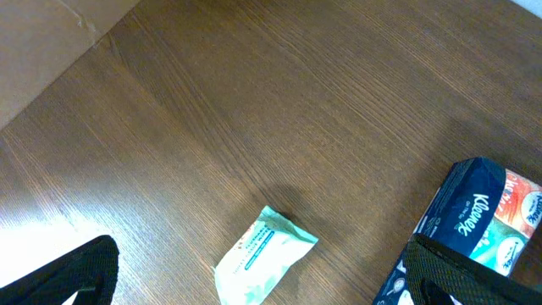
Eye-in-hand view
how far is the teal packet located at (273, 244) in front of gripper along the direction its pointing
Approx. 15 cm.

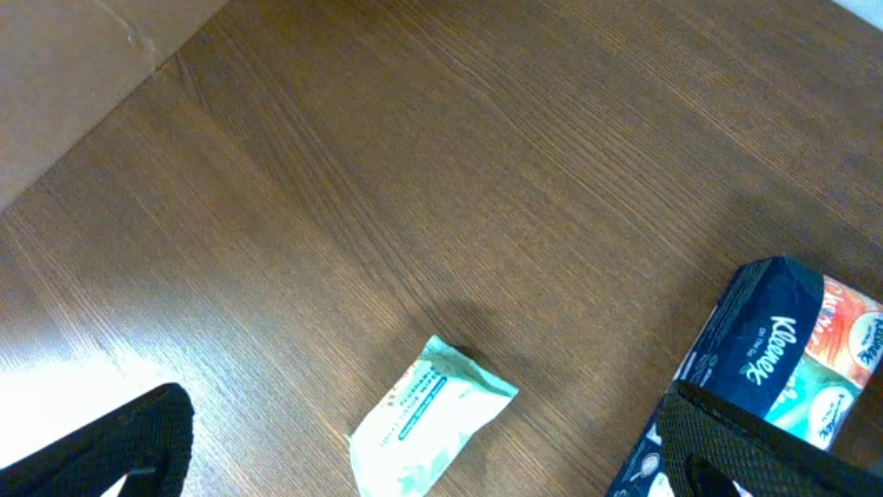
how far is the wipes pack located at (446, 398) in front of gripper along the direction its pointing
Approx. 15 cm.

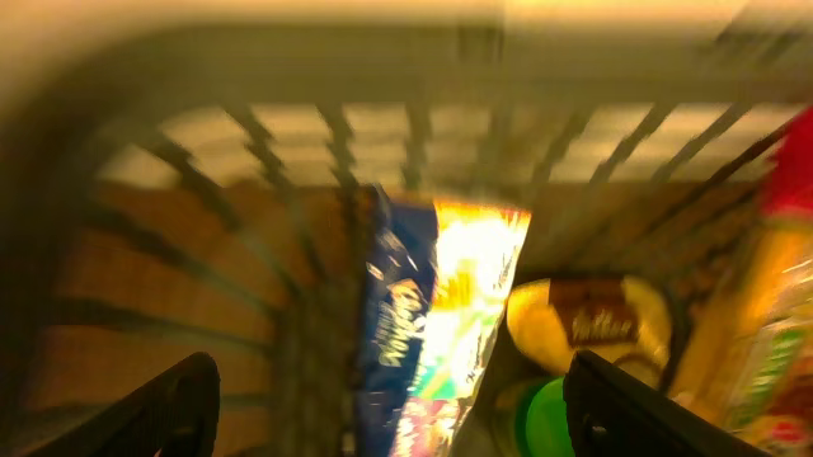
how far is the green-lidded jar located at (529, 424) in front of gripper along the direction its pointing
Approx. 11 cm.

